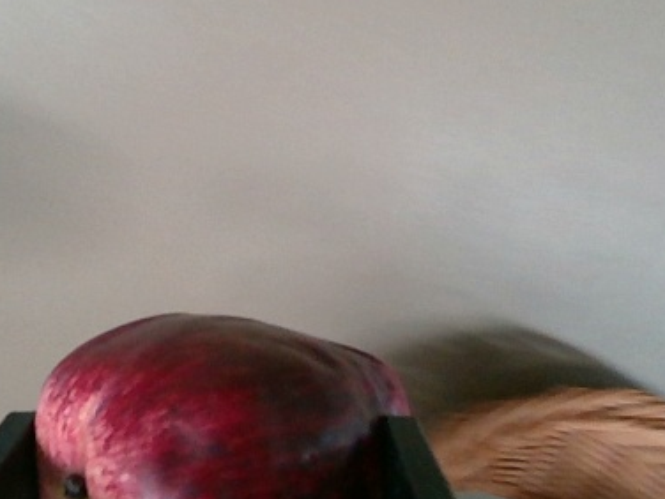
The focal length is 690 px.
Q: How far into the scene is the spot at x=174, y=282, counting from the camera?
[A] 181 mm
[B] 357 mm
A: B
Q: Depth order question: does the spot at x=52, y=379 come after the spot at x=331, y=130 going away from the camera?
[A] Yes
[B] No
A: B
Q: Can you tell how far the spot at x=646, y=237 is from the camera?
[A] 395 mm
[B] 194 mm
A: A
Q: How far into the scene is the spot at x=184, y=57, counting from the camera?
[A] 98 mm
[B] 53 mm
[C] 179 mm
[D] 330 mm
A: D
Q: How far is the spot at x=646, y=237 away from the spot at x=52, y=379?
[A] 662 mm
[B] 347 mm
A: B
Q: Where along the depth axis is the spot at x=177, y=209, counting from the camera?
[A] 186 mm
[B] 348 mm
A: B
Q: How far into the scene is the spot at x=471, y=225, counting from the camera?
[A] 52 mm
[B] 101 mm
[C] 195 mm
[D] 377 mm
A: D
